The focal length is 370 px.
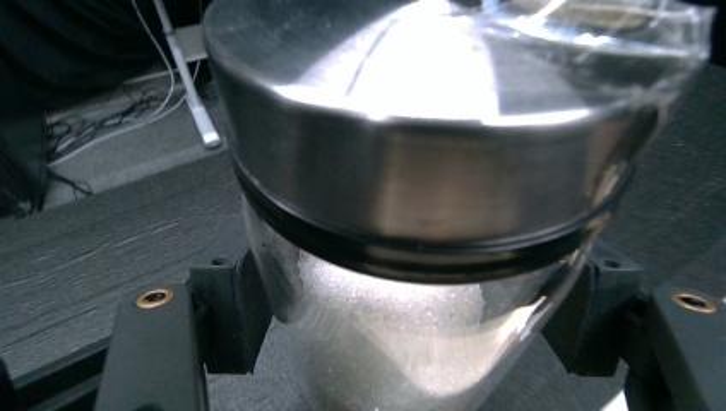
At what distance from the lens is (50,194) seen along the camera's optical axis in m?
1.641

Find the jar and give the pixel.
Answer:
(403,341)

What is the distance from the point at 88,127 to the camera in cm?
194.7

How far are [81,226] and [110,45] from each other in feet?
6.823

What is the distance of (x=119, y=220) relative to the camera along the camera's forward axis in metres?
0.229

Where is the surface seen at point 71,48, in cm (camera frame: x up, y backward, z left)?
(73.5, -172.8, 136.4)

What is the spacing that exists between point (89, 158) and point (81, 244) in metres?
1.947

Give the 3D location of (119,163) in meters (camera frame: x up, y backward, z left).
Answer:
(0.197, -1.751, 1.152)

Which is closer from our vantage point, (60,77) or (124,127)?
(60,77)

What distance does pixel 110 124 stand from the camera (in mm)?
1974

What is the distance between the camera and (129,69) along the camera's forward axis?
1923mm

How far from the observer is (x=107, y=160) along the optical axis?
1.769m

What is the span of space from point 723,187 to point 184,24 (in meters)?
2.150

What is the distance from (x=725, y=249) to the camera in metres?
0.213

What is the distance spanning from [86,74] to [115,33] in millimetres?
253

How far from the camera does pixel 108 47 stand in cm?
181.7
